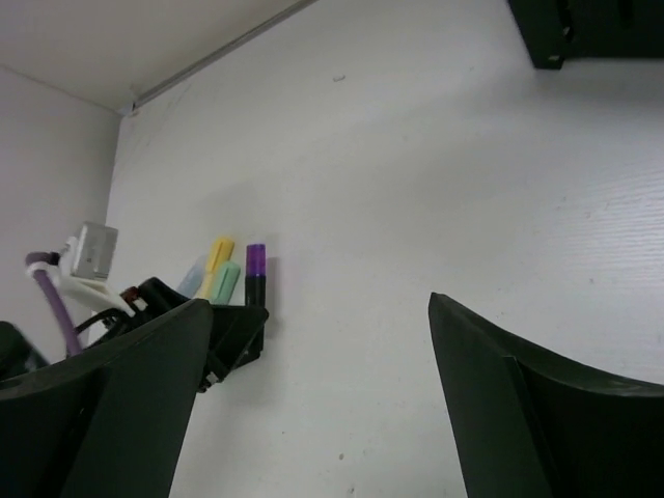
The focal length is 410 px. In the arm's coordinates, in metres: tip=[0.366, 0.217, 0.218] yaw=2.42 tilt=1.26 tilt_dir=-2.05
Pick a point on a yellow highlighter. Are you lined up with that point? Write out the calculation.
Yellow highlighter: at (222, 248)
Where the gripper would land if it went straight down: (491, 340)
Gap right in the image ~ -0.288 m
Gap up in the image ~ 0.124 m
Image right, in the arm's axes = (cos(yaw), sin(yaw)) = (cos(2.42), sin(2.42)) = (-0.751, 0.661)
Image up, in the arm's axes = (-sin(yaw), cos(yaw)) = (-0.661, -0.751)
Move = gap right * image right + gap up * image up = -0.288 * (-0.751, 0.661) + 0.124 * (-0.661, -0.751) = (0.134, -0.283) m
Goal = tip + move = (0.366, 0.217) + (0.134, -0.283) = (0.500, -0.066) m
Length of the move = sqrt(0.134**2 + (-0.283)**2) = 0.313 m
Lined up (within 0.02 m)? 0.313 >= 0.02, so no
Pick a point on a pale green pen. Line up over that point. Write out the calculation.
Pale green pen: at (226, 275)
Where the gripper would land if it went straight down: (491, 340)
Gap right in the image ~ -0.280 m
Gap up in the image ~ 0.091 m
Image right, in the arm's axes = (cos(yaw), sin(yaw)) = (cos(2.42), sin(2.42)) = (-0.751, 0.661)
Image up, in the arm's axes = (-sin(yaw), cos(yaw)) = (-0.661, -0.751)
Move = gap right * image right + gap up * image up = -0.280 * (-0.751, 0.661) + 0.091 * (-0.661, -0.751) = (0.150, -0.253) m
Goal = tip + move = (0.366, 0.217) + (0.150, -0.253) = (0.516, -0.036) m
Length of the move = sqrt(0.150**2 + (-0.253)**2) = 0.294 m
Lined up before the move (within 0.02 m)? 0.294 >= 0.02, so no
